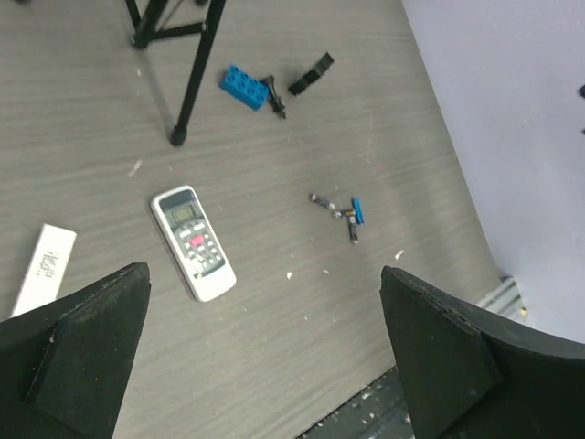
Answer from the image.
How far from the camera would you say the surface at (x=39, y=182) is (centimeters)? 38.6 centimeters
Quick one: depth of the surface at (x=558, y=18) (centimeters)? 70.4 centimeters
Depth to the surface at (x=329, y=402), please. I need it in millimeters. 534 millimeters
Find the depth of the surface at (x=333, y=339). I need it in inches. 22.1 inches
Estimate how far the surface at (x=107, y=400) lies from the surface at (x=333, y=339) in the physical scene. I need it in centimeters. 48.3 centimeters
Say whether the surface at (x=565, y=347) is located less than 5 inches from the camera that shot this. Yes
